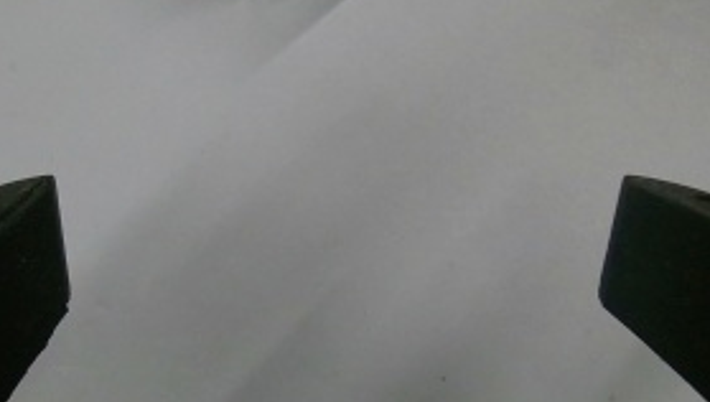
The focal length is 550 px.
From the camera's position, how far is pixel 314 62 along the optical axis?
0.563ft

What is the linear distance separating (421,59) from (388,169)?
0.129ft

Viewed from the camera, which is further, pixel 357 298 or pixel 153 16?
pixel 153 16

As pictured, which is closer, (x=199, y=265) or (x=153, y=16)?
(x=199, y=265)

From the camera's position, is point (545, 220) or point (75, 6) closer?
point (545, 220)

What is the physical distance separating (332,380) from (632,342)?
6.9 cm

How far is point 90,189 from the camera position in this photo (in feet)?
0.503

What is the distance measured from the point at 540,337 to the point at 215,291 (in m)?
0.080

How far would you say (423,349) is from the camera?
134mm

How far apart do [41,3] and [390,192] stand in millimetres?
145

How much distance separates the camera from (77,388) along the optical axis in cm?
13.0

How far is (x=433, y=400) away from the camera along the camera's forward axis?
129 millimetres

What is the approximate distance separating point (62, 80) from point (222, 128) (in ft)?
0.198

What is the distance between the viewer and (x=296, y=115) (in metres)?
0.163

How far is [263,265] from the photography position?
0.470 ft

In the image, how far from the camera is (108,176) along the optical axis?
0.155 m

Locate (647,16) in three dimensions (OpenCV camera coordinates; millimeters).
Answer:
(88, -56, 176)

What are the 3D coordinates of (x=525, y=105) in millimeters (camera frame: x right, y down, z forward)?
(48, -27, 163)

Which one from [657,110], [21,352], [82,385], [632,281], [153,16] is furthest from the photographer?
[153,16]

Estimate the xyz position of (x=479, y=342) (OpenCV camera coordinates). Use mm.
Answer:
(29, 33, 135)

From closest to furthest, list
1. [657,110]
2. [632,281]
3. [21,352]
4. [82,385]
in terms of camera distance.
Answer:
[21,352] → [632,281] → [82,385] → [657,110]

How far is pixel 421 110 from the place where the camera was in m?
0.163

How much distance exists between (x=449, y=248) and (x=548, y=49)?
72 millimetres
